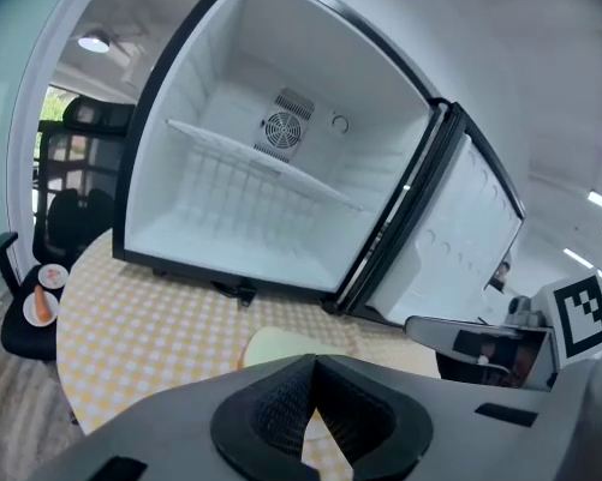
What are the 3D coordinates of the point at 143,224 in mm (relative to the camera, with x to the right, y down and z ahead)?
(-233, -30, 227)

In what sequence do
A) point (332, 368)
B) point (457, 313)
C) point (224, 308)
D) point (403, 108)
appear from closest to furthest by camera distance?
point (332, 368) < point (224, 308) < point (403, 108) < point (457, 313)

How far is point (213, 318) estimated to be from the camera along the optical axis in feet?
0.778

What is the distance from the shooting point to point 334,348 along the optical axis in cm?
26.9

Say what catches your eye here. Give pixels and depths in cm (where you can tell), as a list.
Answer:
- round table [149,320]: 18.4 cm
- fridge [269,175]: 43.2 cm
- black chair [24,332]

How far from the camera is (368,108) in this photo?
1.187ft

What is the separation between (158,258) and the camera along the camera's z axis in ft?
0.732

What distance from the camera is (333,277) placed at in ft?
1.217

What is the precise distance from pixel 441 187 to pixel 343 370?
0.333 meters

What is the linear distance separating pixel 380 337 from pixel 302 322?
0.189 meters

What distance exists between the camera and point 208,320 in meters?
0.230

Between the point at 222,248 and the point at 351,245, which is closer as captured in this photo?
the point at 222,248

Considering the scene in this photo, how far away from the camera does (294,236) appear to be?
0.513 m

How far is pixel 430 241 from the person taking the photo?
0.301 metres

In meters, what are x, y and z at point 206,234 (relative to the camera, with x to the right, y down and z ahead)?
(-0.185, -0.015, 0.337)

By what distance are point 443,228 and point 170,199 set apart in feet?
1.773

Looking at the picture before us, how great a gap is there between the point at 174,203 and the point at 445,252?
587 mm

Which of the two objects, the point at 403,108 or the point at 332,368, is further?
the point at 403,108
